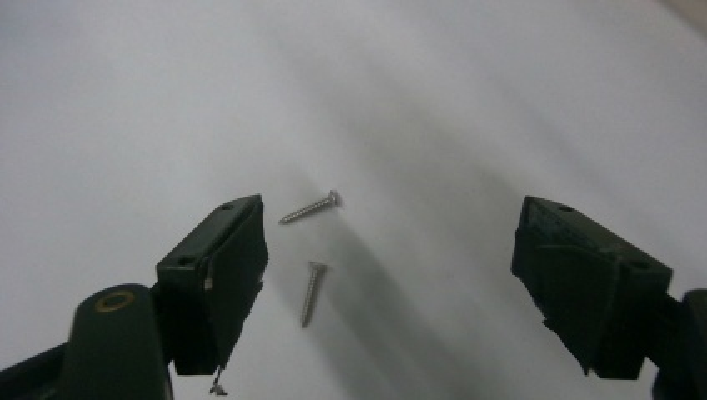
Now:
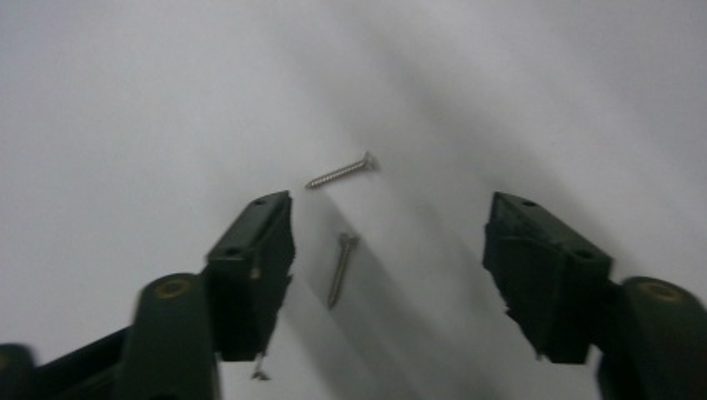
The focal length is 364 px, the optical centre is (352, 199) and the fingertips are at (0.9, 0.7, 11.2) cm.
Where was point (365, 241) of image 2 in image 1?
[332, 268]
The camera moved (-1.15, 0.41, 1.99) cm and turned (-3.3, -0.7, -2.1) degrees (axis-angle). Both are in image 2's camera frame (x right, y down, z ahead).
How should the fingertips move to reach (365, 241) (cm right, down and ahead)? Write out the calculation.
In image 1: (332, 268)
Lens distortion: small
With the camera's turn undone = (332, 268) rotated by (3.3, 0.7, 2.1) degrees = (335, 246)
Parallax in x = 335 - 365 = -30 px
Pixels from centre = 335 - 352 = -17 px
Depth = (focal length · move right - pixels from centre · move ahead) / parallax = (364 · (-1.15) - (-17) · 1.99) / (-30) = (-418.6 - (-33.83)) / (-30) = -384.77 / (-30) = 12.8 cm
Right of the camera = (x - centre x) · depth / focal length = (365 - 352) · 12.8 / 364 = 0.5 cm
Down from the camera = (y - centre y) · depth / focal length = (241 - 199) · 12.8 / 364 = 1.5 cm
From the fingertips = (right, down, depth) - fingertips = (0.5, 1.5, 12.8) - (0.9, 0.7, 11.2) = (-0.4, 0.8, 1.6) cm
If I closed now, would that point be between the fingertips? maybe
